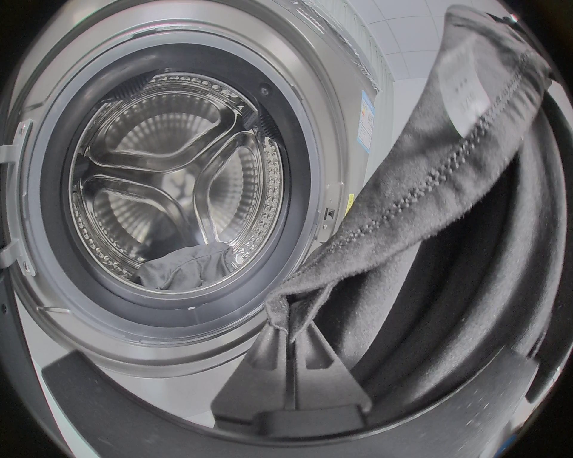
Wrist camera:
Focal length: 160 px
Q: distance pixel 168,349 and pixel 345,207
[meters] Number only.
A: 0.341
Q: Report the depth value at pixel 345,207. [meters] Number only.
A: 0.264
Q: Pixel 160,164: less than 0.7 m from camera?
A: yes
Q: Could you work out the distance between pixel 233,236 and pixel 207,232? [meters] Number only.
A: 0.083
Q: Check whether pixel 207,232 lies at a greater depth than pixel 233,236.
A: no
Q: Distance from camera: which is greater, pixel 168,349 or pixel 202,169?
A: pixel 202,169
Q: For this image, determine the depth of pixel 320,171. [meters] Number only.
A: 0.199
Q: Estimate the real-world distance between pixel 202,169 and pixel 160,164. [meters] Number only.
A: 0.104
